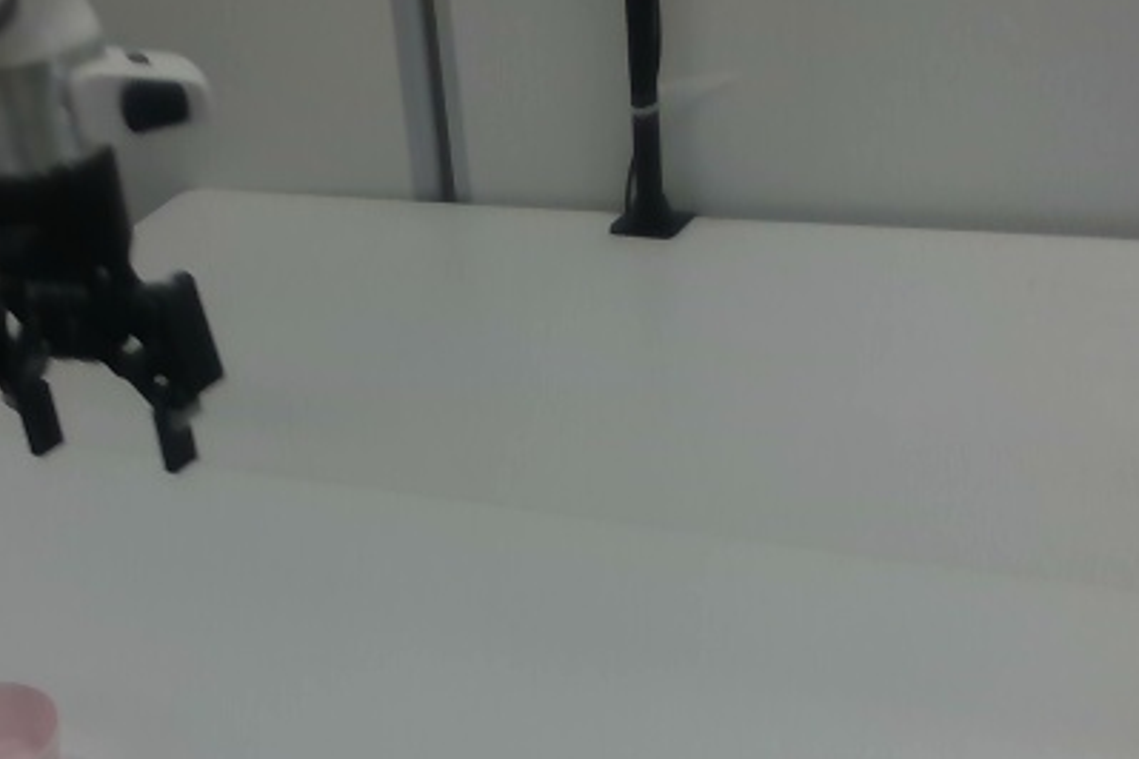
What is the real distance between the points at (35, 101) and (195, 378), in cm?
15.0
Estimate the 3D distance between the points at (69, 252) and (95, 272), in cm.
2.2
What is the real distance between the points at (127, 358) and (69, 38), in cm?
15.5
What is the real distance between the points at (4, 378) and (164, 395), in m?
0.106
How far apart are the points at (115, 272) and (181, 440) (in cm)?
9.2
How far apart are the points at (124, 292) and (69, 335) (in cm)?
4.5
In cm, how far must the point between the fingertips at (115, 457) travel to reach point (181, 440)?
5.7
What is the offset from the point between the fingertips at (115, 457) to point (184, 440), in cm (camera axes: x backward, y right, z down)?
4.1, 4.2, -0.6
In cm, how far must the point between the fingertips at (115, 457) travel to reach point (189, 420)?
6.2
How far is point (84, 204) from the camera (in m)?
0.826
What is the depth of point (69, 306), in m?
0.868
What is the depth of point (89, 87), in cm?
79.9
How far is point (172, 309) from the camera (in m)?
0.841
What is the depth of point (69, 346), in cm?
88.3
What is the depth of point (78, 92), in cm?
79.7
